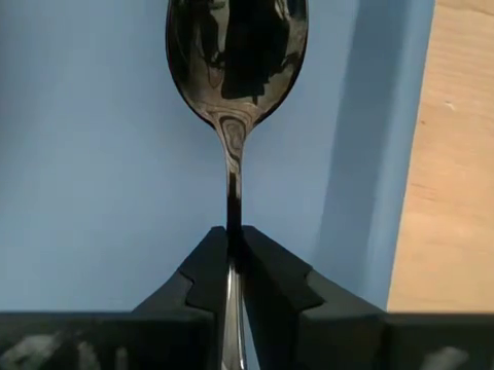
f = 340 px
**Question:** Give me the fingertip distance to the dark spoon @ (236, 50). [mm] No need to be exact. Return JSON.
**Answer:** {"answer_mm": 58}

